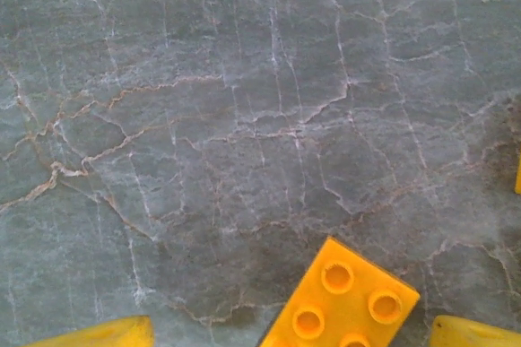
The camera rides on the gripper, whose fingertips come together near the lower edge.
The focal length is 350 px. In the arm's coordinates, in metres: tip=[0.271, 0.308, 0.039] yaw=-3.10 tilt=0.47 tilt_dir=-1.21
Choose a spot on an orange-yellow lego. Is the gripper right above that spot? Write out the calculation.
Orange-yellow lego: pixel (350, 307)
Spot straight below the gripper: (297, 319)
Error right in the image ≈ 0.015 m
Error up in the image ≈ 0.004 m
Image right, in the arm's axes = (cos(yaw), sin(yaw)) = (cos(-3.10), sin(-3.10)) = (-0.999, -0.042)
Image up, in the arm's axes = (-sin(yaw), cos(yaw)) = (0.042, -0.999)
Move = error right · image right + error up · image up = 0.015 · (-0.999, -0.042) + 0.004 · (0.042, -0.999) = (-0.015, -0.005) m
Target = tip + move = (0.271, 0.308) + (-0.015, -0.005) = (0.256, 0.303) m
Length of the move = √((-0.015)² + (-0.005)²) = 0.016 m
Lined up (within 0.02 m)? 0.016 < 0.02, so yes
